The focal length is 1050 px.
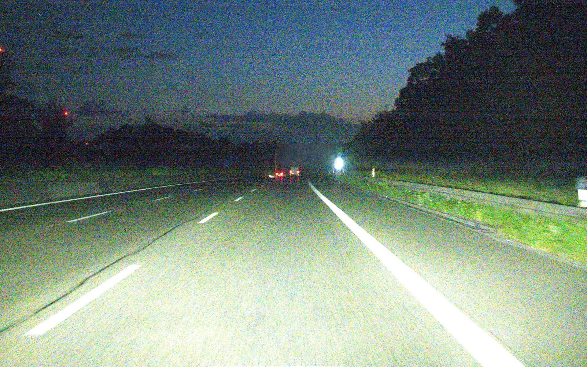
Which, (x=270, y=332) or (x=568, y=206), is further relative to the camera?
(x=568, y=206)

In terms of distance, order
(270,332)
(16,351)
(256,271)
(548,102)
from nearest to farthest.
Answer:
(16,351)
(270,332)
(256,271)
(548,102)

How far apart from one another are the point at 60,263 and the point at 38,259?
0.76 meters

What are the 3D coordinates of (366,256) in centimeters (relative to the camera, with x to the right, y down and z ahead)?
(126, 128, 1760)

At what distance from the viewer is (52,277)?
14.3 m

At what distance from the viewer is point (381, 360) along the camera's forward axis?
332 inches

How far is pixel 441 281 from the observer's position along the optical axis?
45.3 feet

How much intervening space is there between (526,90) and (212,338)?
28660 millimetres

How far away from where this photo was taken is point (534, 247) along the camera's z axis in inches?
762

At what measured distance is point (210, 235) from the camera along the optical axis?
2249 centimetres

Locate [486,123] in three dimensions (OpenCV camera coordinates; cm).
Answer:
(808, -233, 4345)

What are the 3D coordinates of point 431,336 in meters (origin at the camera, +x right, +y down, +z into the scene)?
(1.27, 1.41, 9.47)

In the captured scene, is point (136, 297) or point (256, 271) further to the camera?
point (256, 271)

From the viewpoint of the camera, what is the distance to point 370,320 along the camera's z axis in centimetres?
1042

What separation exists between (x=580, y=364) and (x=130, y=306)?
518cm

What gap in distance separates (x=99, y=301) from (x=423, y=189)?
33115mm

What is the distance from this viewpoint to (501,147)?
40444 millimetres

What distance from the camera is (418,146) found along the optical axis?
68.8 m

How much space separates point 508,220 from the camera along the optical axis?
78.7 feet

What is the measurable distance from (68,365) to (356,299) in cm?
466

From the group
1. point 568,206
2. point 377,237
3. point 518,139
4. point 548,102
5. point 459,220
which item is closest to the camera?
point 568,206

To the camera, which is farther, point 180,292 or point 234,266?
point 234,266

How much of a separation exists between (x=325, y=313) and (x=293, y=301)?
101cm
